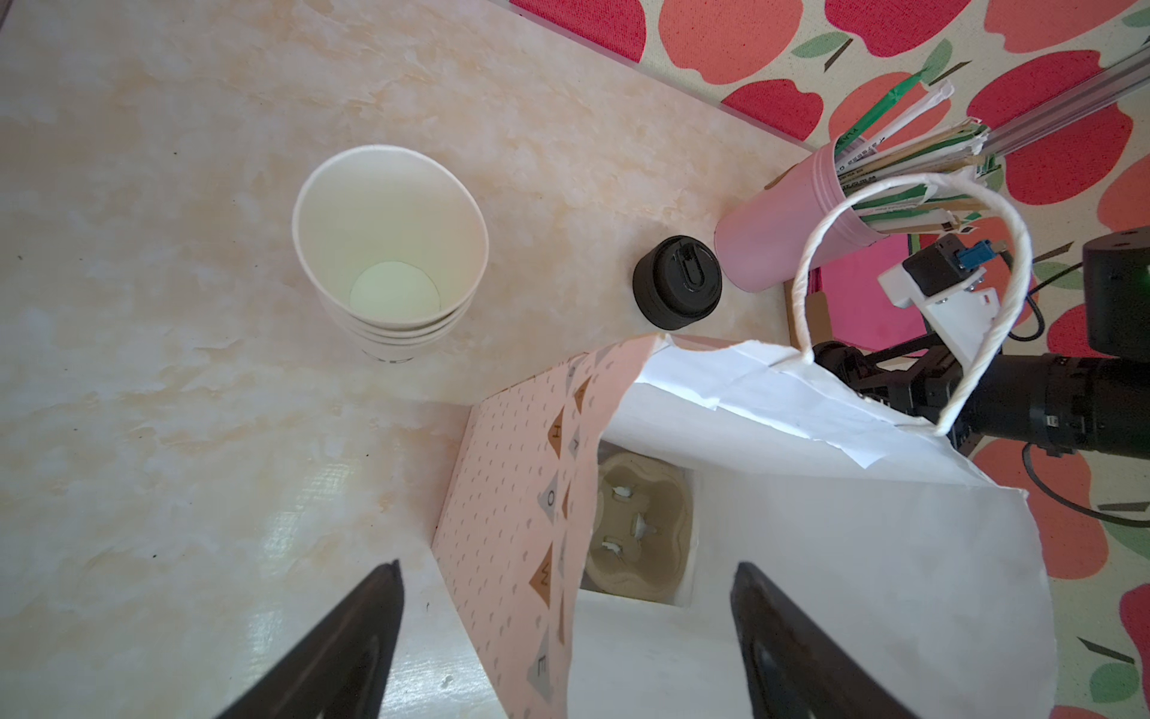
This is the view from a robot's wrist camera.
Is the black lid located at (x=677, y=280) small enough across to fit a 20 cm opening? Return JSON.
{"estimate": true}
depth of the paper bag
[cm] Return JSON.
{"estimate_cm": 16.1}
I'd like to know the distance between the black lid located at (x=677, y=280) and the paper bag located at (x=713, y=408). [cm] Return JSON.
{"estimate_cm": 25.7}
